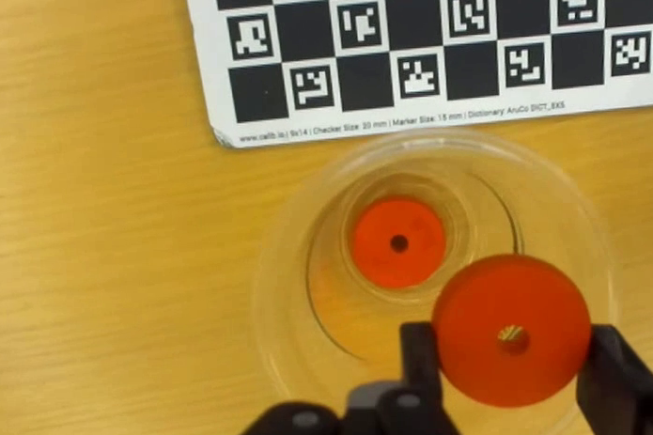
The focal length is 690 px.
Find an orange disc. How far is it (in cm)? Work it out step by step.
Location: (509, 311)
Endpoints: (498, 255), (528, 404)
Size in pixels = sqrt((528 - 498)^2 + (404 - 255)^2) = 152 px
True size ≈ 3.7 cm
Distance from the camera = focal length * true size / size in pixels = 690 * 3.7 / 152 = 16.8 cm
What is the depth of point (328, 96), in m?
0.261
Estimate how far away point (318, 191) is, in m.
0.277
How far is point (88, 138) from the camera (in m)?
0.269
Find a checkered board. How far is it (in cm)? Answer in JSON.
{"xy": [376, 32], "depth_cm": 25.4}
